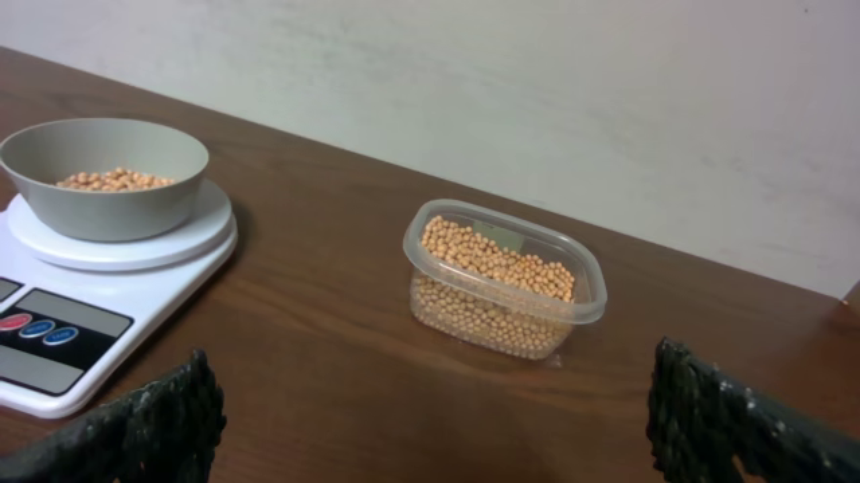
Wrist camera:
Q: What offset, measured in the gripper's frame, separates the fingertips from the bowl near [61, 148]?
a: left by 27 centimeters; up by 0 centimeters; forward by 24 centimeters b: right by 27 centimeters; up by 0 centimeters; forward by 24 centimeters
A: a: left by 27 centimeters; up by 0 centimeters; forward by 24 centimeters
Q: For alignment with the white digital scale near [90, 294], would you move the gripper left or right?
a: right b: left
A: b: left
Q: What forward distance along the gripper's axis separates the fingertips from the white digital scale?
a: 11 centimeters b: 8 centimeters c: 23 centimeters d: 16 centimeters
A: d: 16 centimeters
